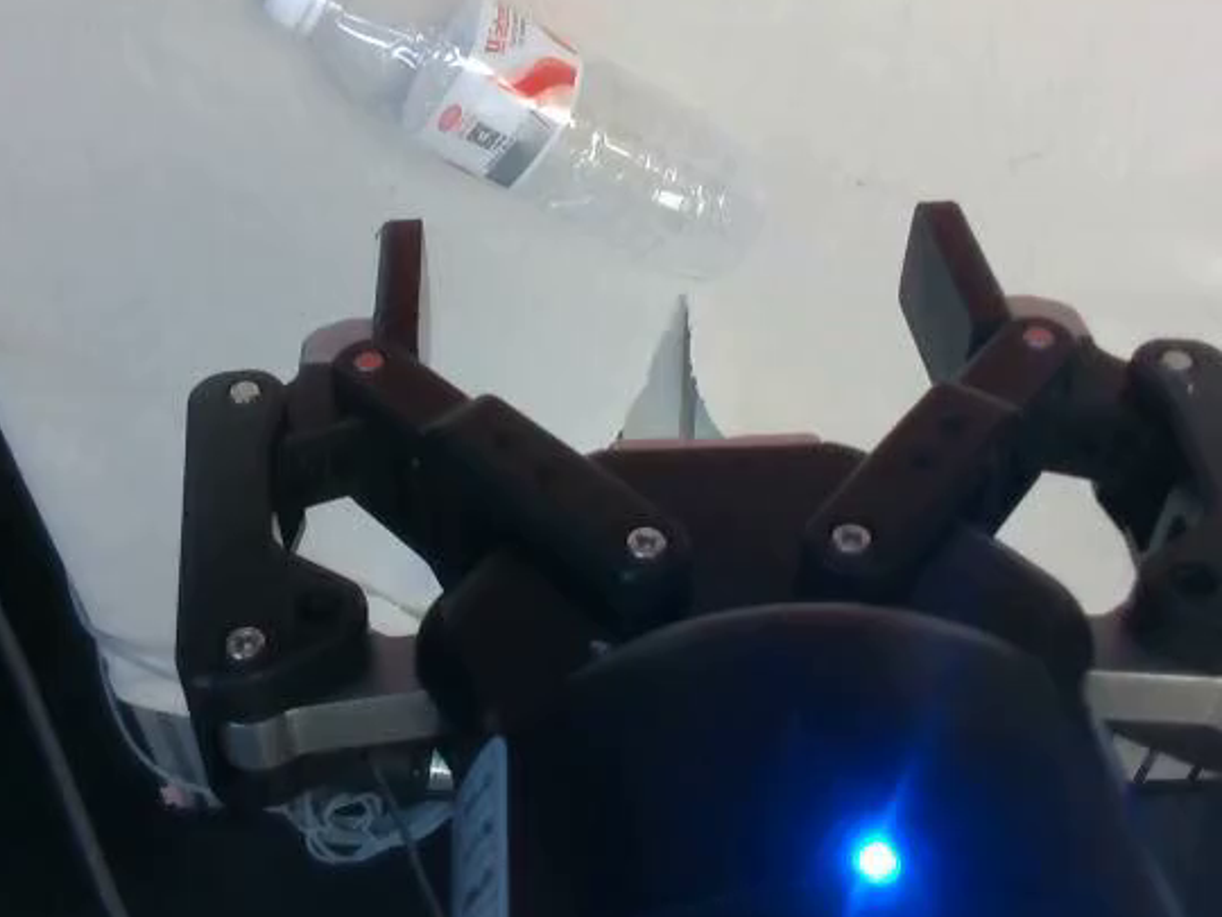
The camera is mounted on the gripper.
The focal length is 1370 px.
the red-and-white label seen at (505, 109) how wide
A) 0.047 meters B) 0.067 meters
A) 0.047 meters
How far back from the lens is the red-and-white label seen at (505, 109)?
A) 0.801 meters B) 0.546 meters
B) 0.546 meters
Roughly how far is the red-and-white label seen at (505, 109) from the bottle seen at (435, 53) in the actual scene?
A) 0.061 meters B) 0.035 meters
B) 0.035 meters
